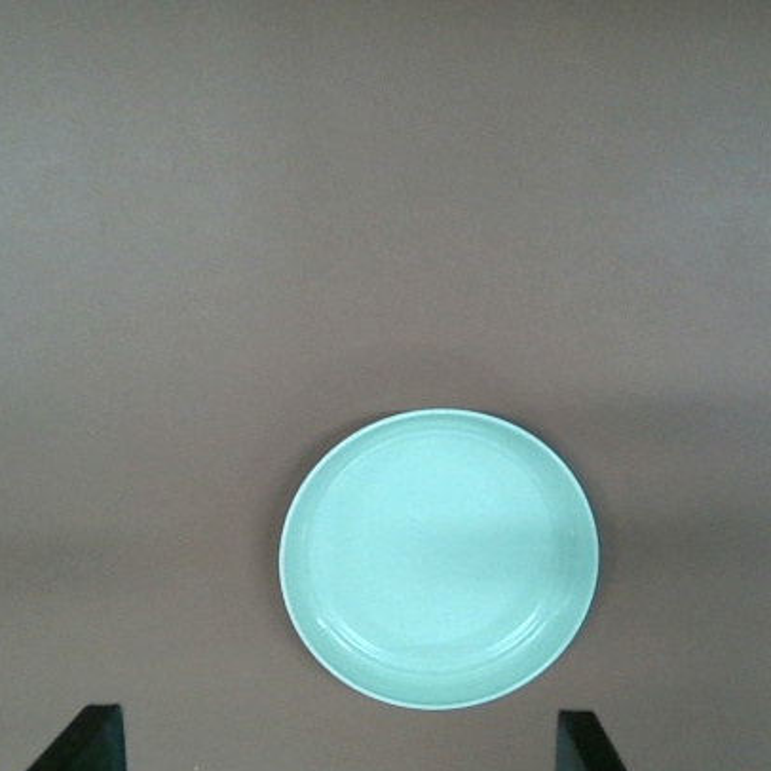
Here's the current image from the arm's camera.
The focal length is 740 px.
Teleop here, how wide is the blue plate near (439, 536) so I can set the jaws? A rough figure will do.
20 cm
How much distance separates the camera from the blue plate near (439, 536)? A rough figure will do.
47 cm
